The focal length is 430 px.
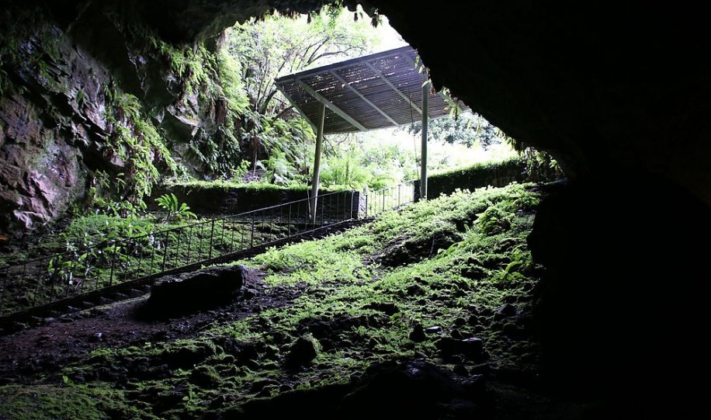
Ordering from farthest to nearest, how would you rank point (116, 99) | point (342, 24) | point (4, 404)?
point (342, 24) > point (116, 99) > point (4, 404)

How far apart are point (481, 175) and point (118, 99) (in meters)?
10.0

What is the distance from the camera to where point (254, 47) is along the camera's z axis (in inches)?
790

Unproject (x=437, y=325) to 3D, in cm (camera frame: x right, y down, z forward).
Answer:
(89, 126, 473)

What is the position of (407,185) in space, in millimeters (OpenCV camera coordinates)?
(2037, -945, 16754)

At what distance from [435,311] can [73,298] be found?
6.09 meters

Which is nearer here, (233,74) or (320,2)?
(320,2)

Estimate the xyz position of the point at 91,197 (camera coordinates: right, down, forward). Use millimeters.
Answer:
(-6744, -318, 10547)

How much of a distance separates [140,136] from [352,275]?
27.7ft

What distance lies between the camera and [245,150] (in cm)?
1676

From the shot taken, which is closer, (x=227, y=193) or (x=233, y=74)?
(x=227, y=193)

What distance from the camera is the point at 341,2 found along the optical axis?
6577mm

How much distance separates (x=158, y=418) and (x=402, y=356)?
2203 mm

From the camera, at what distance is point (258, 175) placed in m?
16.5

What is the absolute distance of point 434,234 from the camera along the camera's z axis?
25.8 ft

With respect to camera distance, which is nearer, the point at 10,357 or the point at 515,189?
the point at 10,357

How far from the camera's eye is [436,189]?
12.7 metres

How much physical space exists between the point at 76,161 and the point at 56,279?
3.48 meters

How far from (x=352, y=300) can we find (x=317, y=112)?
29.9 ft

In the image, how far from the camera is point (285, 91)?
13207 millimetres

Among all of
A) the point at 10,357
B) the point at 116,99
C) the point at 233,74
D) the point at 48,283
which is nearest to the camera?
the point at 10,357

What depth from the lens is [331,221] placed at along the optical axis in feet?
39.2

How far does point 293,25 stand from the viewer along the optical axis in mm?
20497
